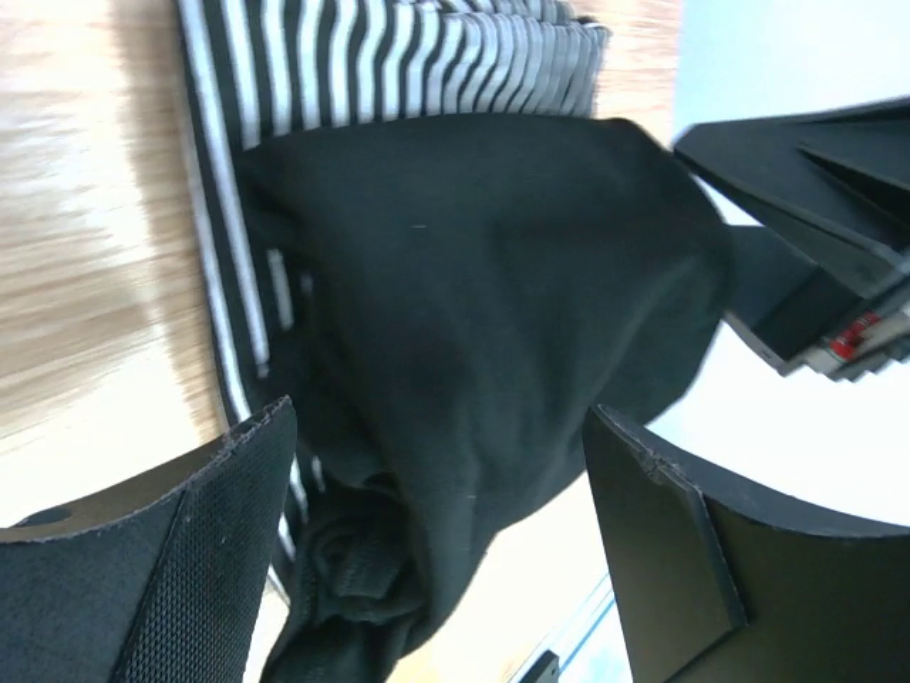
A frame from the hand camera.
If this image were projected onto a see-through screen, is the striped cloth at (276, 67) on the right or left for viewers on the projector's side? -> Left
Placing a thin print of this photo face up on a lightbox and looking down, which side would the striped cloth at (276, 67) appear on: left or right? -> Left
